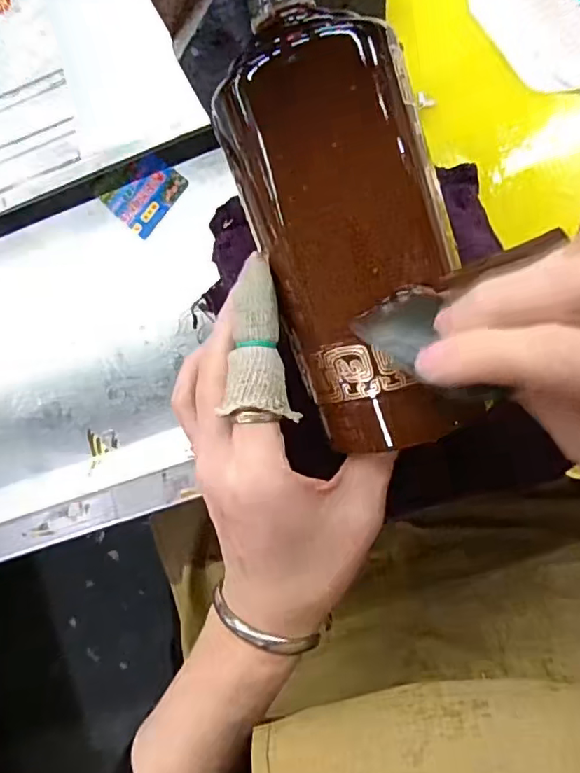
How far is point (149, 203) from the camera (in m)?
0.350
